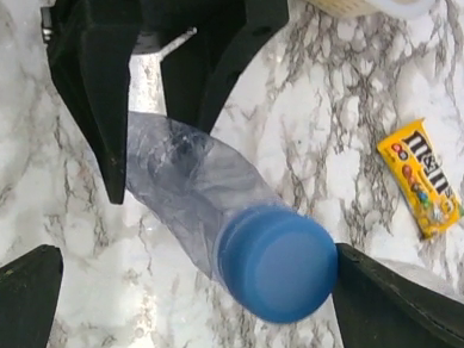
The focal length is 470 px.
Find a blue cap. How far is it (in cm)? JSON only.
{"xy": [276, 256], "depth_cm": 12.7}
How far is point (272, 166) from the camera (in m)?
0.48
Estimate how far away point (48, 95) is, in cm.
42.4
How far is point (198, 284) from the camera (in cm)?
45.0
